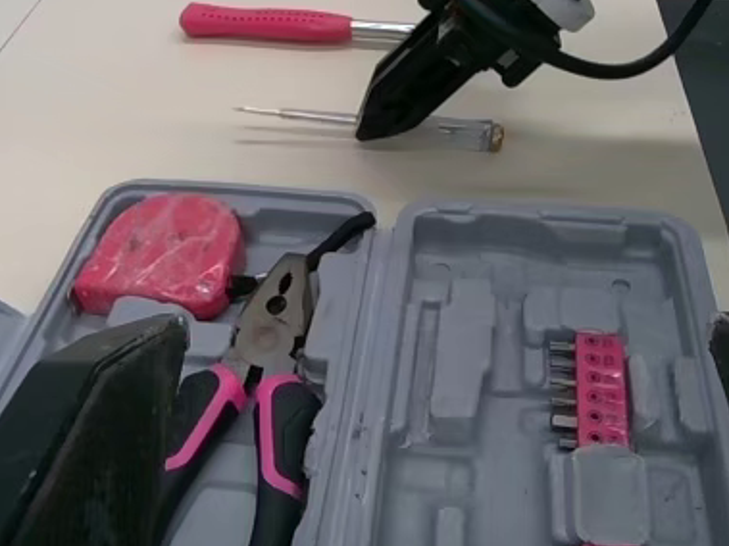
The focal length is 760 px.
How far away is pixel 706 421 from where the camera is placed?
0.239 metres

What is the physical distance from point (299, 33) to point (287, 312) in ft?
0.716

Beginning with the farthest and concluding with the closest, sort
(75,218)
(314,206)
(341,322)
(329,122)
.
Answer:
(329,122), (75,218), (314,206), (341,322)

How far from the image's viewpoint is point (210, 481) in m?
0.251

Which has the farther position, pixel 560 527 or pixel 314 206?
pixel 314 206

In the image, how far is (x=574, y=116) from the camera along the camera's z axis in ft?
1.268

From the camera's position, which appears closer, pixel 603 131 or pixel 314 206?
pixel 314 206

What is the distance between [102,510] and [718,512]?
208mm

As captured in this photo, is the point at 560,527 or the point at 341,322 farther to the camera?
the point at 341,322

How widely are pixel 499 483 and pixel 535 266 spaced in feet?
0.323

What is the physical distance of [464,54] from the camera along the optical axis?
0.319 meters

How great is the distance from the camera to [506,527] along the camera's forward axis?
9.19 inches

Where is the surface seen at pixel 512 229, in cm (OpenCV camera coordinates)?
(6.0, -1.7, 30.6)

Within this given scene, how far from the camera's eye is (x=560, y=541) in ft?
0.722

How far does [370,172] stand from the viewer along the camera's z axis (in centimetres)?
36.3

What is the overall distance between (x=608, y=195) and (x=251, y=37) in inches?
9.10

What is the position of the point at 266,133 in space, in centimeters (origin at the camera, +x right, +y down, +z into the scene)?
(-4.9, -7.1, 38.7)

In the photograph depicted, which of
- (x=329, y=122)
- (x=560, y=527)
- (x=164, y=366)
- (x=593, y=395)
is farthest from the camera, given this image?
(x=329, y=122)

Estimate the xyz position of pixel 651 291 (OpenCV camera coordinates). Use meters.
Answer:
(0.112, 0.007, 0.294)

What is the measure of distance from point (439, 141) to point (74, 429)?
0.326 metres

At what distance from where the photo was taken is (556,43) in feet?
1.035

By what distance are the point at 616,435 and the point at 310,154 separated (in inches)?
8.04

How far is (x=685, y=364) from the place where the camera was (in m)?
0.255
